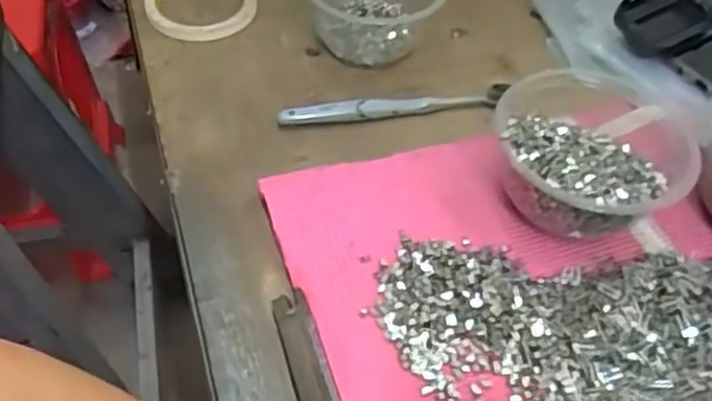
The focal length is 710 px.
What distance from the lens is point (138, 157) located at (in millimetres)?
1399

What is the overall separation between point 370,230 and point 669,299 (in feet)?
0.575

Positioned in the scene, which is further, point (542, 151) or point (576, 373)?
point (542, 151)

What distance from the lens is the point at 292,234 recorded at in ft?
1.469

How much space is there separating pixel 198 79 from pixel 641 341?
0.354 meters

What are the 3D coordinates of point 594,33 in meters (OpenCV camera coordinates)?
(0.191, -0.137, 0.594)

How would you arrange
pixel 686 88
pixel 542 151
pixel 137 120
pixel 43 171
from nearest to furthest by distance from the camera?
1. pixel 542 151
2. pixel 686 88
3. pixel 43 171
4. pixel 137 120

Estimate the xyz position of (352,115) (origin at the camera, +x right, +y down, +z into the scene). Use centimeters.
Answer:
(-0.4, -6.4, 52.9)

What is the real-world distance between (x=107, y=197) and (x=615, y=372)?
2.479 ft

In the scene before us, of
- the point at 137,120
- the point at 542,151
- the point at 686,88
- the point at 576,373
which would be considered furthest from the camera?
the point at 137,120

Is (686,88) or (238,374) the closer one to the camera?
(238,374)

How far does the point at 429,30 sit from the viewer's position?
0.602 meters

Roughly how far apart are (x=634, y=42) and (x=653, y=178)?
6.67 inches

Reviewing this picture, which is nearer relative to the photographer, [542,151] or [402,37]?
[542,151]

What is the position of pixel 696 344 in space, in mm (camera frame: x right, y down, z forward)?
(186, 78, 424)

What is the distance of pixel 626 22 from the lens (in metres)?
0.584

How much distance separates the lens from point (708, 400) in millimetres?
409

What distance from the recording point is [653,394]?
15.89 inches

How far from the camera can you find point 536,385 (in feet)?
1.329

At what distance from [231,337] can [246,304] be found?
22mm

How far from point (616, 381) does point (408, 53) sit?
0.962 ft

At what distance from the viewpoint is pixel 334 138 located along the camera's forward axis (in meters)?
0.519

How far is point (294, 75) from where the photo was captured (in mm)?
564
